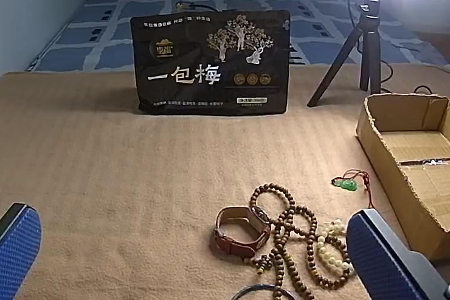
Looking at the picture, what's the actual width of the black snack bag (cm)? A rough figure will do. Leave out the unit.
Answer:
16
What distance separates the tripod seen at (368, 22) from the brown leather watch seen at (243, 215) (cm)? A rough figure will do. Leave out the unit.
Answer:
34
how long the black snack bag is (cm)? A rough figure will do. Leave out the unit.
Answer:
24
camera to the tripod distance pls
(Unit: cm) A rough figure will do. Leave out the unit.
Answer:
51
